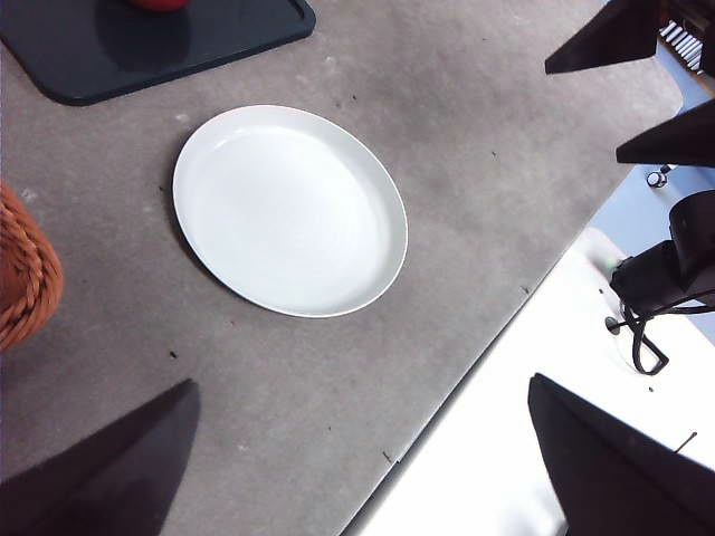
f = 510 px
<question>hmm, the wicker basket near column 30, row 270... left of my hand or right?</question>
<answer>left</answer>
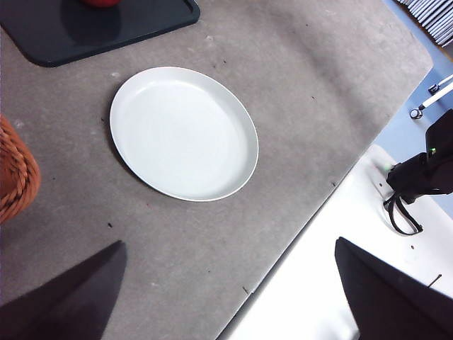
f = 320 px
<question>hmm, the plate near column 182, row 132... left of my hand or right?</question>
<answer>left</answer>
